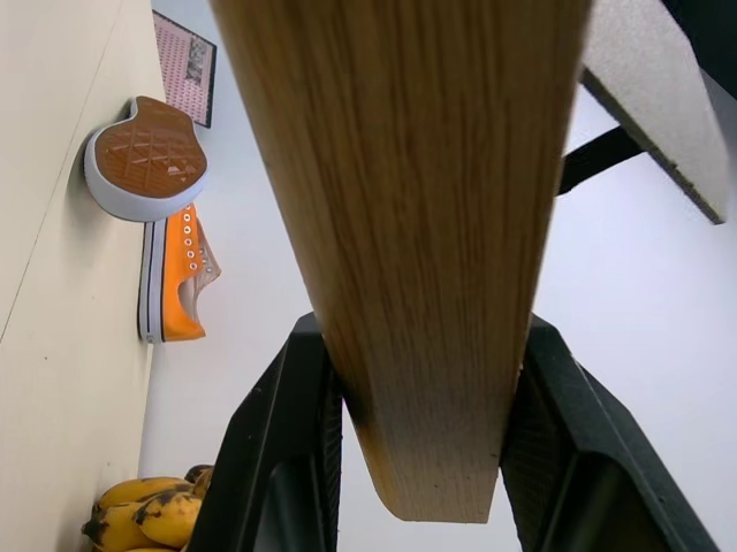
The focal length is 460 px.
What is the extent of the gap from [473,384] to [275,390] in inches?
1.14

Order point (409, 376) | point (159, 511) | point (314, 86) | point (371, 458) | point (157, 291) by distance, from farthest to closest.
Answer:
point (157, 291)
point (159, 511)
point (371, 458)
point (409, 376)
point (314, 86)

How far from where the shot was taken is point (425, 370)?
2.53 inches

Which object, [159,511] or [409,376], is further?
[159,511]

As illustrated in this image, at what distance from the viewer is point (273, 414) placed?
2.43 inches

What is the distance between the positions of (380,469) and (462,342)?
0.046 meters

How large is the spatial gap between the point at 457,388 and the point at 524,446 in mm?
14

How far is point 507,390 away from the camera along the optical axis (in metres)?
0.066

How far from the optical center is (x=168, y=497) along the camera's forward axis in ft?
1.166

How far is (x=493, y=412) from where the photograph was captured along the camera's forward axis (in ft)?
0.229

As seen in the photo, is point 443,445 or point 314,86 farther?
point 443,445

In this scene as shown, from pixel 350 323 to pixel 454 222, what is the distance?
0.065ft

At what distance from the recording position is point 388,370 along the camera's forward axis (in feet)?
0.214

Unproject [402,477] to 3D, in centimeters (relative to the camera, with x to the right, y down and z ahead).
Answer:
(0.9, 4.2, 9.2)

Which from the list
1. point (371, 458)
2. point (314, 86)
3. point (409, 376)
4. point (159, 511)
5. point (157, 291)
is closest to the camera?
point (314, 86)

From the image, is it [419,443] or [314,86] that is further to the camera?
[419,443]

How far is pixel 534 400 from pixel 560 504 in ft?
0.046

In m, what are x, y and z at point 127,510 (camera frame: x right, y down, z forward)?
(-0.187, 0.190, 0.354)

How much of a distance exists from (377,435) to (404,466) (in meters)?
0.013

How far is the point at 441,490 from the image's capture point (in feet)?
0.311

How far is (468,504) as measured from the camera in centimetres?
10.0

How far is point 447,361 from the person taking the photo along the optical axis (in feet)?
0.205

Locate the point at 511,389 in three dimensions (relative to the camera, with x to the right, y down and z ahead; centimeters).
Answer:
(2.2, 1.7, 6.6)
